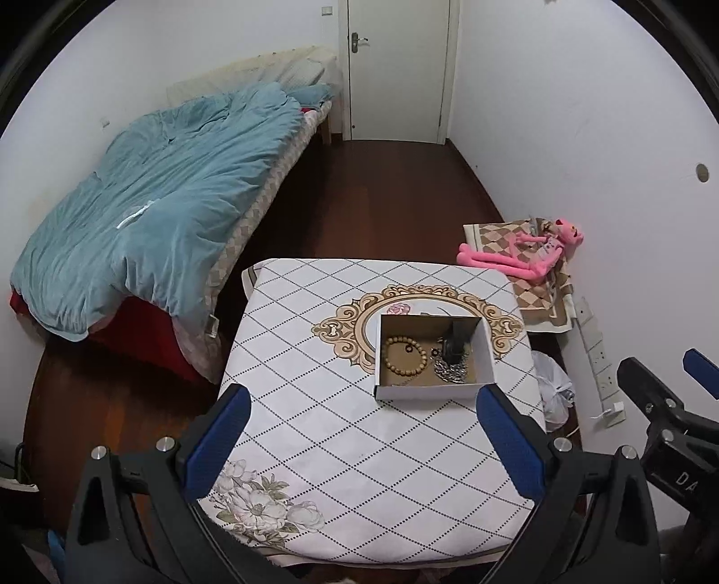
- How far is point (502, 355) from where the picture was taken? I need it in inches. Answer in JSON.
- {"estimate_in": 18.3}
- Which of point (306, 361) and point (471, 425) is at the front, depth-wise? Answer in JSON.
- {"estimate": "point (471, 425)"}
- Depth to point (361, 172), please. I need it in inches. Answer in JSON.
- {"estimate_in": 70.2}
